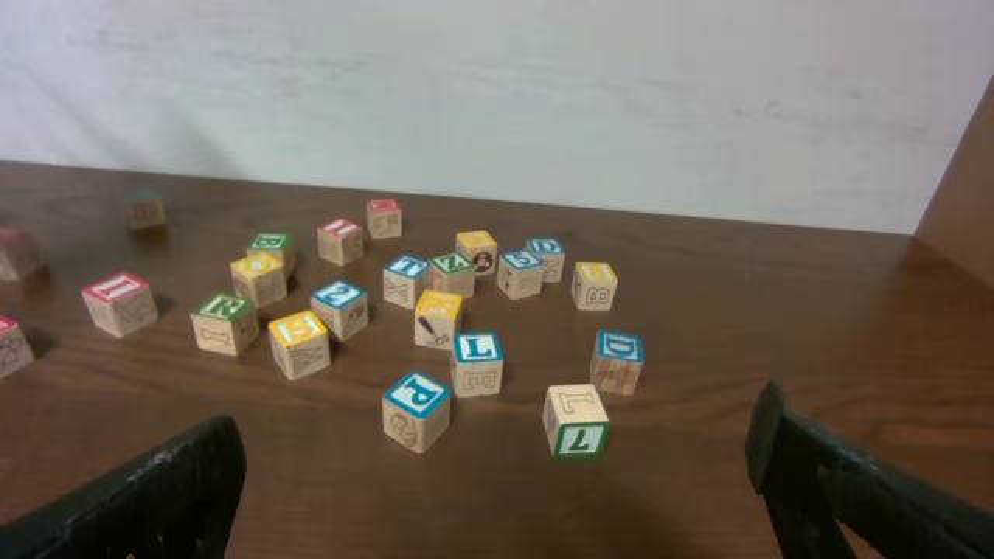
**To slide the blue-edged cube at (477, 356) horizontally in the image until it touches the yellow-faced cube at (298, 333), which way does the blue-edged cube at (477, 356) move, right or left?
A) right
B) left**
B)

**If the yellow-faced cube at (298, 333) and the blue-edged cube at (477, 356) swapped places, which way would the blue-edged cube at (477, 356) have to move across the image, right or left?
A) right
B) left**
B)

